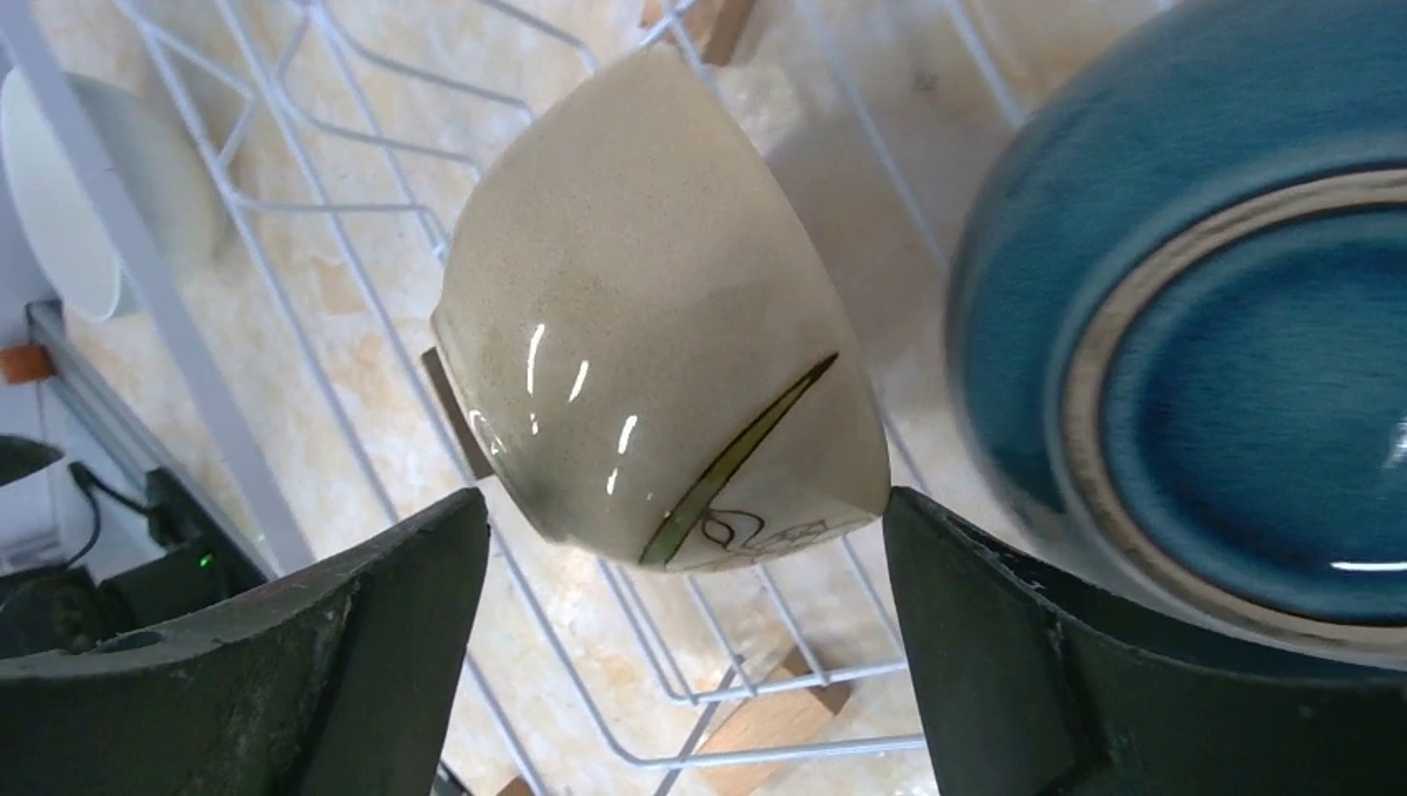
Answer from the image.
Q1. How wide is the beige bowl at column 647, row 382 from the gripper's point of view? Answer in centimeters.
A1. roughly 6.8 centimetres

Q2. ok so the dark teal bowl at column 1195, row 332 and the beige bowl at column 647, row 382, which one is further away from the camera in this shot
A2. the beige bowl

